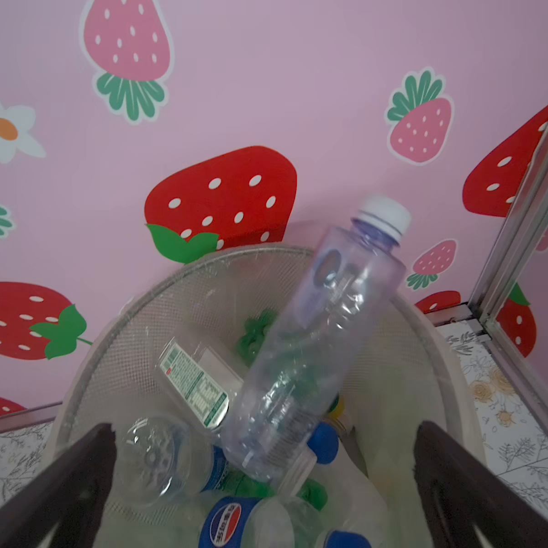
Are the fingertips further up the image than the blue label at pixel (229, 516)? Yes.
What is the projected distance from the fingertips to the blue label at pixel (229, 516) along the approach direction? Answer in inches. Still 2 in.
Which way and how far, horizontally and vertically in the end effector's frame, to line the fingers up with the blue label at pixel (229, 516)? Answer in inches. You'd move 1 in to the left and 6 in down.
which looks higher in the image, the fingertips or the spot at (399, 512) In the image, the fingertips appear higher than the spot at (399, 512).
